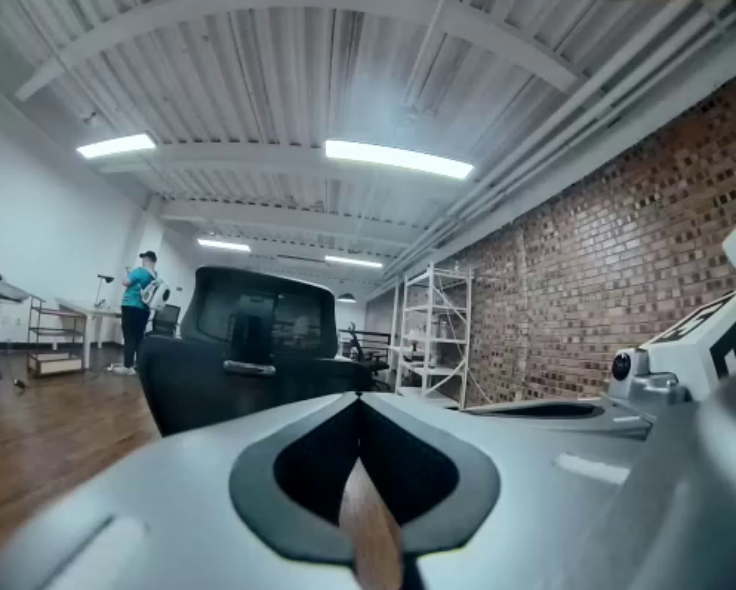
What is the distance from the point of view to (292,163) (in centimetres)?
217.9

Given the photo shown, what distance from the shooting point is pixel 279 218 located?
3.662 m

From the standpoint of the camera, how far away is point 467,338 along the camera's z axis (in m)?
2.831

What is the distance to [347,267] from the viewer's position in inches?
201.52

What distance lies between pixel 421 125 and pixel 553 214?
1.512 m

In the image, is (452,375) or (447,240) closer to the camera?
(452,375)

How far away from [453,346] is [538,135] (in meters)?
2.755

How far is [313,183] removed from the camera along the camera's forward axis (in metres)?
2.955

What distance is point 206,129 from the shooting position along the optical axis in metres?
1.820

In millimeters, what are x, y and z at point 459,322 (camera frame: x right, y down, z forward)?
(1312, 397, 3069)

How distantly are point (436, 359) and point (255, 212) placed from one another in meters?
4.036

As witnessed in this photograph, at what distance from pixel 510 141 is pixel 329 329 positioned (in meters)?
2.598

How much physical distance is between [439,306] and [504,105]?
7.445ft

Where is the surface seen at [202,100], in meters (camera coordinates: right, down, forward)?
(-1.634, -1.928, 1.425)

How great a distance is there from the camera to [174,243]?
390.3cm

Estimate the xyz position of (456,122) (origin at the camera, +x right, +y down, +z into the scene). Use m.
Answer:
(0.861, -1.629, 1.716)

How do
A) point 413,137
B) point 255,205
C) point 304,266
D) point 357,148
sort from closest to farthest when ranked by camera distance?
point 357,148, point 413,137, point 255,205, point 304,266

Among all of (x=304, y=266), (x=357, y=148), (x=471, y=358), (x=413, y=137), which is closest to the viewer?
(x=357, y=148)

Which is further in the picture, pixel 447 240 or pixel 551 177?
pixel 447 240

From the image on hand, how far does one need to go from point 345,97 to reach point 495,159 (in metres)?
1.718

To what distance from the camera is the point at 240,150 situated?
2071mm

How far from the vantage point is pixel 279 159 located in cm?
215.3
